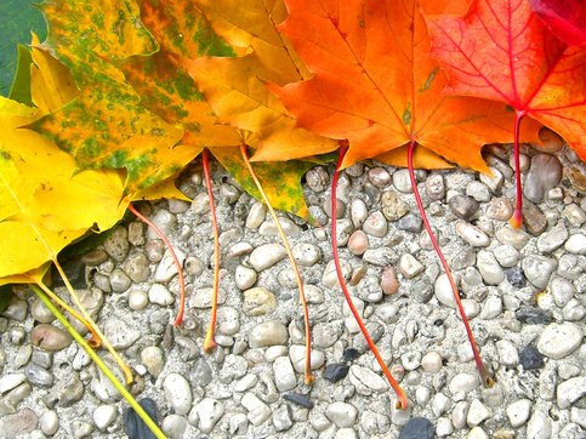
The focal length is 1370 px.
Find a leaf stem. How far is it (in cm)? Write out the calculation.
Pixel: (343, 285)
Edge pixels: (341, 144), (397, 406)
Apparent size = √((397 - 341)² + (406 - 144)²) = 268 px
Actual size ≈ 11.0 cm
Depth = focal length · actual size / apparent size = 1370 · 11.0 / 268 = 56.2 cm
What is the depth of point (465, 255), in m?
0.59
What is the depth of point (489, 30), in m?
0.58
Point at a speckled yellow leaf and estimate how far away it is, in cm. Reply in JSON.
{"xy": [103, 84], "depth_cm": 58.8}
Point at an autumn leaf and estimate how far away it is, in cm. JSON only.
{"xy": [386, 69], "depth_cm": 58.0}
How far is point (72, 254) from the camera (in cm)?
60.3
